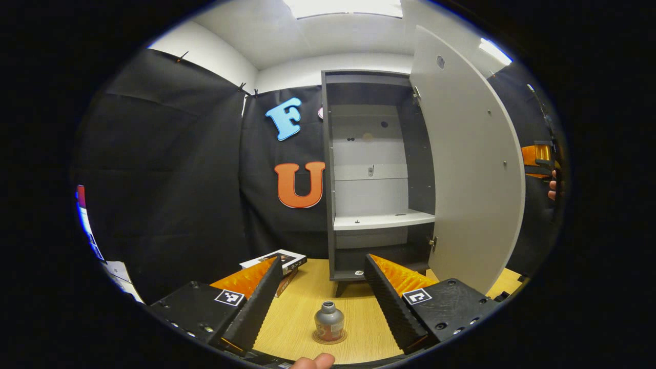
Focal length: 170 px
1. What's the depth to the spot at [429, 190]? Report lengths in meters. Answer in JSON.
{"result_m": 0.51}
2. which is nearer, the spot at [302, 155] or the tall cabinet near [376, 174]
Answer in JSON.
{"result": "tall cabinet near [376, 174]"}
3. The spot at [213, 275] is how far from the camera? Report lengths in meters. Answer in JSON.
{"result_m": 0.62}
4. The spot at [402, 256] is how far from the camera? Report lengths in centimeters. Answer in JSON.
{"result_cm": 53}
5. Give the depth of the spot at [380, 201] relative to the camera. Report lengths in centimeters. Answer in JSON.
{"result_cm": 74}
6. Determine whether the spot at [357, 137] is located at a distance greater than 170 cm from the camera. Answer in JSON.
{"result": false}
